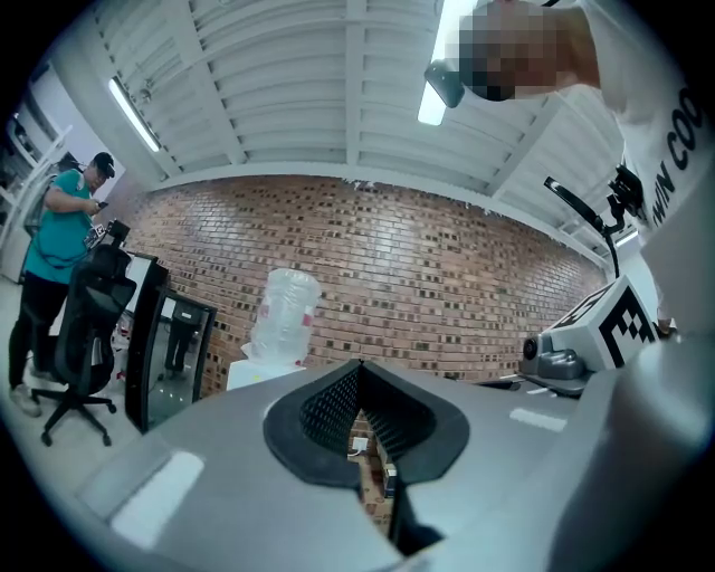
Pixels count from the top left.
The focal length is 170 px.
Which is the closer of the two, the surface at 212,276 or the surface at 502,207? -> the surface at 212,276
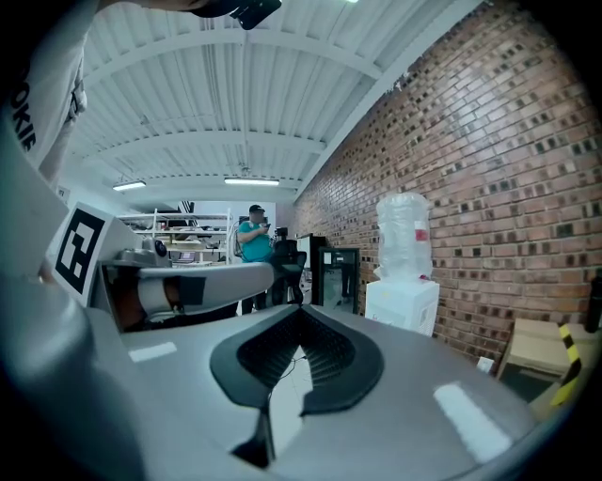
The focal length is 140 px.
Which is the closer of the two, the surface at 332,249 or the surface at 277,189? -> the surface at 332,249
